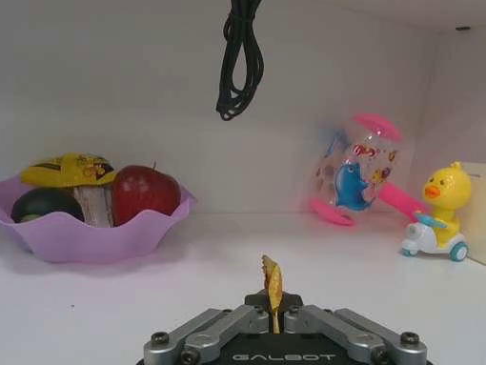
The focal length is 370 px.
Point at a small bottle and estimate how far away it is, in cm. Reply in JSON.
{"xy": [355, 165], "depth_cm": 55.5}
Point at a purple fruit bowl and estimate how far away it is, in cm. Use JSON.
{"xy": [57, 236], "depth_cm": 32.4}
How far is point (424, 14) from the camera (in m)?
0.56
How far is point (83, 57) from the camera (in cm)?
45.8
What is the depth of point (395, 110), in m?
0.67
